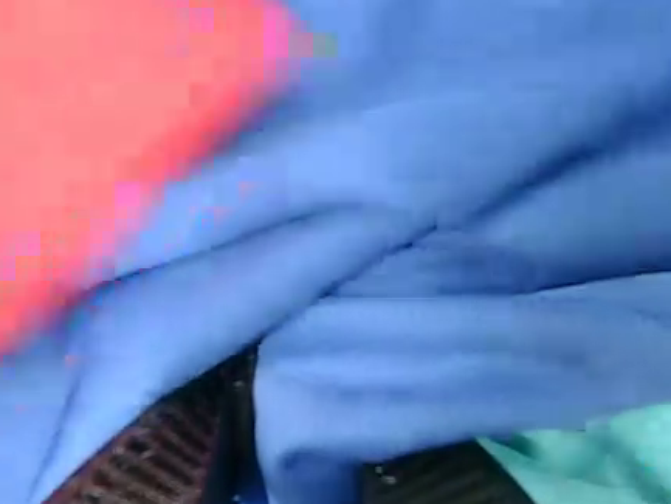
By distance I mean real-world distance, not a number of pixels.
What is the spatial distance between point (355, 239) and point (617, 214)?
0.132 feet

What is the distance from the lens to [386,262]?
0.370 feet

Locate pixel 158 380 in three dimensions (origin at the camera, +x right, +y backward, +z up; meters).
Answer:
(-0.029, -0.116, -0.021)

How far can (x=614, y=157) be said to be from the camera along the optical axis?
11.0 cm

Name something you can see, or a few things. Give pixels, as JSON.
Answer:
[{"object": "blue shirt", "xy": [492, 194]}]

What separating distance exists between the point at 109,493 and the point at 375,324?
1.73 inches

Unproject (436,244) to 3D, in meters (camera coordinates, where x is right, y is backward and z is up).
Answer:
(0.016, -0.112, 0.001)

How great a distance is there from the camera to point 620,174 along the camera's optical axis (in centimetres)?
11.0

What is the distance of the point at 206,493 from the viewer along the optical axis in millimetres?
96

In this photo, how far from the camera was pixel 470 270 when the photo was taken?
111mm

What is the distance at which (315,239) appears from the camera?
0.111m

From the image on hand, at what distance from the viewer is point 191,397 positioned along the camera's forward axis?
11.4 cm

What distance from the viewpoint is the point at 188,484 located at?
3.71 inches
